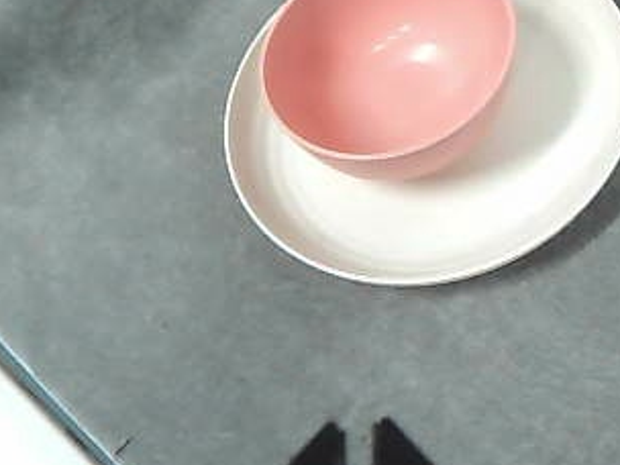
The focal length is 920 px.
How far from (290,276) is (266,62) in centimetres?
10.4

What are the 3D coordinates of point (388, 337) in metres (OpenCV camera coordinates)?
(0.036, 0.048, 0.419)

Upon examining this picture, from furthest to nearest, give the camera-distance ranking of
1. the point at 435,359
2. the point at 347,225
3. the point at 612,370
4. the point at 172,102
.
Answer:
the point at 172,102 → the point at 347,225 → the point at 435,359 → the point at 612,370

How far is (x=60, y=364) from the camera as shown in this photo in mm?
466

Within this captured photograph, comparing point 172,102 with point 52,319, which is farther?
point 172,102

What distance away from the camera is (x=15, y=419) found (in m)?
0.461

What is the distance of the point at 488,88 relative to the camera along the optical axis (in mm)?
429

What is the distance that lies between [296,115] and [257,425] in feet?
0.482

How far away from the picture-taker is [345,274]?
1.382 feet

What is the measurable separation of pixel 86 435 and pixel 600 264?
0.841 ft

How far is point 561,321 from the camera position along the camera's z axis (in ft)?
1.295

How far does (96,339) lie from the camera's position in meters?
0.466

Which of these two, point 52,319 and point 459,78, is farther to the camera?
point 52,319

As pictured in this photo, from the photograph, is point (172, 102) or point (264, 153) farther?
point (172, 102)

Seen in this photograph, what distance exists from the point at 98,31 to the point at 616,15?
0.305 meters

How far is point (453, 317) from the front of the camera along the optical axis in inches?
16.25

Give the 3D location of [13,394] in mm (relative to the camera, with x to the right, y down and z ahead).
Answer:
(-148, 81, 468)

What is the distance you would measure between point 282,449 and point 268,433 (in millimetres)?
11

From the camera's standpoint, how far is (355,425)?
1.328 feet

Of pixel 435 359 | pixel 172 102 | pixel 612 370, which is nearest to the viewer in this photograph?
pixel 612 370

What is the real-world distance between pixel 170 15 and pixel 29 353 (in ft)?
0.705

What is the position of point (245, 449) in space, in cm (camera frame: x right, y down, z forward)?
(-2.9, 9.8, 41.6)

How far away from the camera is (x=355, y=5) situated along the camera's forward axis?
0.460 meters
